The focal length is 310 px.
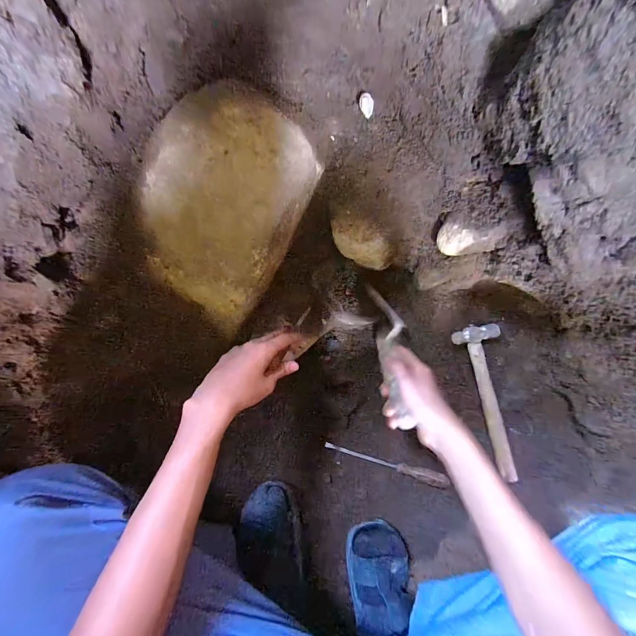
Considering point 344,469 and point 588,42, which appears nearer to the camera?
point 588,42

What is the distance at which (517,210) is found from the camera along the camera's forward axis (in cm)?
42.8

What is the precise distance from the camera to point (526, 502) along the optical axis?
0.534 meters

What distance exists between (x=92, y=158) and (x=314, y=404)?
53.0 centimetres

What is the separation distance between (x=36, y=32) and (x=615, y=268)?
613 mm

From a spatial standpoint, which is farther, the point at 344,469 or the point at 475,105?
the point at 344,469

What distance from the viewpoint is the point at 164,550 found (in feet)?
0.825

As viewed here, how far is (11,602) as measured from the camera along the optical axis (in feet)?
0.853

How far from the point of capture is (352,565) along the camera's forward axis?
20.19 inches

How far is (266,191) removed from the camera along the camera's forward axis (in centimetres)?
37.5

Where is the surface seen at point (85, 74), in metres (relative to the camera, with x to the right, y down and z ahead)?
(-0.263, -0.274, 0.336)

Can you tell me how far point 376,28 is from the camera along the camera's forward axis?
0.394 meters

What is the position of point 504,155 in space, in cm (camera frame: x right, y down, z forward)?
(21.6, -18.9, 37.1)

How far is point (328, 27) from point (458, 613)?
79.2 centimetres

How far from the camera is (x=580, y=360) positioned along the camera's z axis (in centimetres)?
45.5

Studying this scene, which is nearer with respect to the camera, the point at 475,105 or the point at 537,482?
the point at 475,105

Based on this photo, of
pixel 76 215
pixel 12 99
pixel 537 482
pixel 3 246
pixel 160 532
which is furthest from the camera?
pixel 537 482

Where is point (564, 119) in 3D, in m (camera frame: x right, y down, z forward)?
(0.226, -0.183, 0.297)

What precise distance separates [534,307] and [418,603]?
48.3 cm

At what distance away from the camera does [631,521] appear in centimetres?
33.0

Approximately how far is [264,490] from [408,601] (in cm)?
28.8

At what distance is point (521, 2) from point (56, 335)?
0.668 meters

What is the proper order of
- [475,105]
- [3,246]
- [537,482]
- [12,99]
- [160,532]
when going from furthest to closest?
[537,482] > [475,105] > [3,246] > [12,99] > [160,532]
